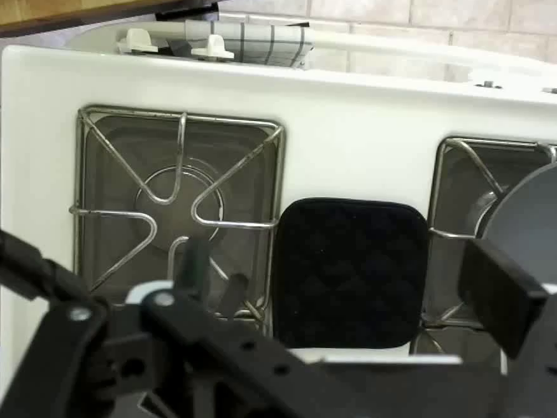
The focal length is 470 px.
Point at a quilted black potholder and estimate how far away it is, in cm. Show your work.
Pixel: (349, 262)
Opposite edges: (272, 270), (424, 280)
Size in the image = sqrt((424 - 272)^2 + (280 - 270)^2) = 152 px
True size: about 16.9 cm
Distance from the camera = focal length * true size / size in the image = 470 * 16.9 / 152 = 52.3 cm
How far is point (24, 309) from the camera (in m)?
0.52
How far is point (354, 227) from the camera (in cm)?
50.6
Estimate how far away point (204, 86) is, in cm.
49.7
